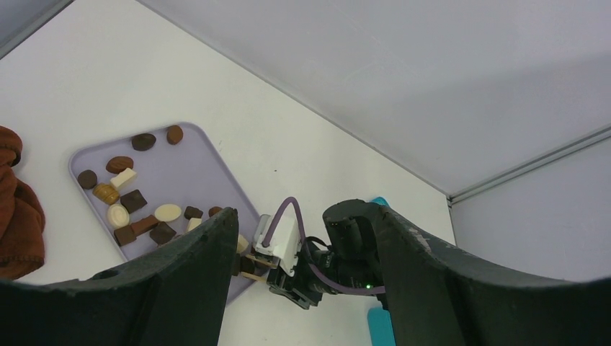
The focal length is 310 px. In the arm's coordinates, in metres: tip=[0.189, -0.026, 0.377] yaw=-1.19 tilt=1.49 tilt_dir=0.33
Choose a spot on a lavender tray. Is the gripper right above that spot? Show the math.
Lavender tray: at (185, 178)
Going straight down, the gripper lands at: (141, 320)
Gap right in the picture ≈ 0.009 m
Gap up in the picture ≈ 0.221 m
Picture right, in the arm's axes = (cos(yaw), sin(yaw)) = (cos(-1.19), sin(-1.19)) = (0.372, -0.928)
Picture up, in the arm's axes = (-sin(yaw), cos(yaw)) = (0.928, 0.372)
Move = gap right × picture right + gap up × picture up = 0.009 × (0.372, -0.928) + 0.221 × (0.928, 0.372) = (0.208, 0.074) m
Target = tip + move = (0.189, -0.026) + (0.208, 0.074) = (0.397, 0.048) m
Length of the move = √(0.208² + 0.074²) = 0.221 m
Lined up (within 0.02 m)? 0.221 ≥ 0.02, so no
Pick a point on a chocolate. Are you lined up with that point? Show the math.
Chocolate: at (143, 140)
Going straight down, the gripper lands at: (141, 320)
Gap right in the picture ≈ -0.071 m
Gap up in the picture ≈ 0.253 m
Picture right, in the arm's axes = (cos(yaw), sin(yaw)) = (cos(-1.19), sin(-1.19)) = (0.372, -0.928)
Picture up, in the arm's axes = (-sin(yaw), cos(yaw)) = (0.928, 0.372)
Move = gap right × picture right + gap up × picture up = -0.071 × (0.372, -0.928) + 0.253 × (0.928, 0.372) = (0.208, 0.160) m
Target = tip + move = (0.189, -0.026) + (0.208, 0.160) = (0.397, 0.134) m
Length of the move = √(0.208² + 0.160²) = 0.262 m
Lined up (within 0.02 m)? 0.262 ≥ 0.02, so no
